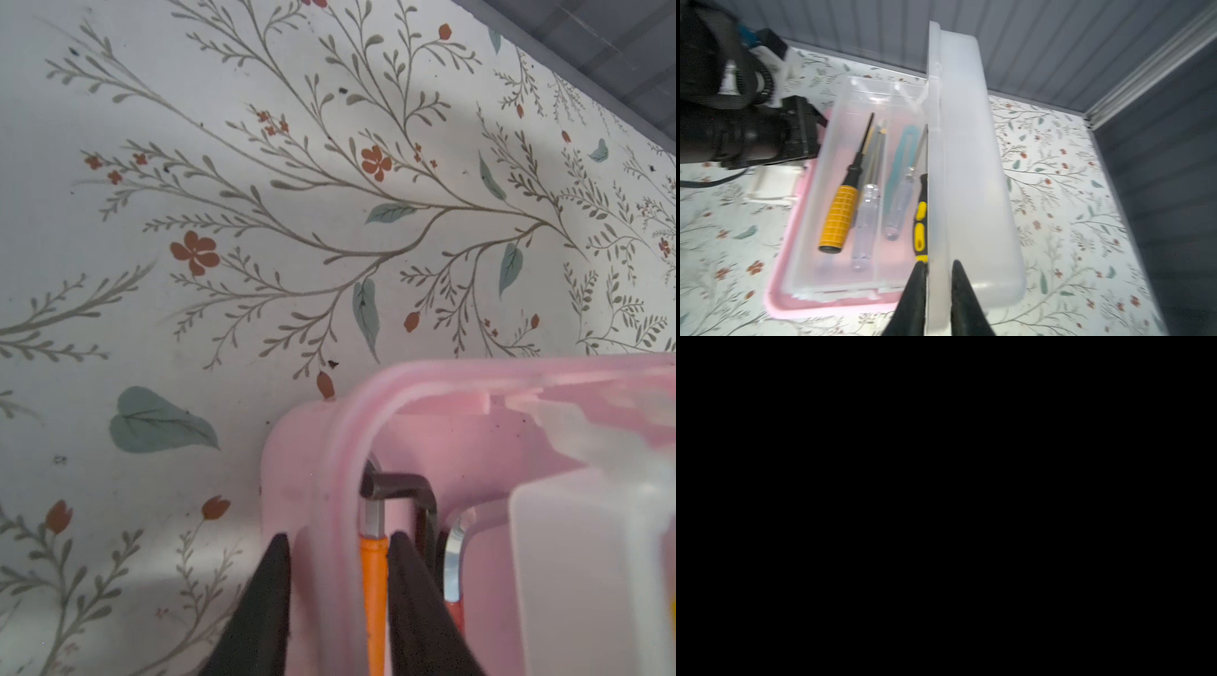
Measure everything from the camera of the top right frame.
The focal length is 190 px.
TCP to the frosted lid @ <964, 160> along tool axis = 7 cm.
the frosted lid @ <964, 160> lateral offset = Right: 2 cm.
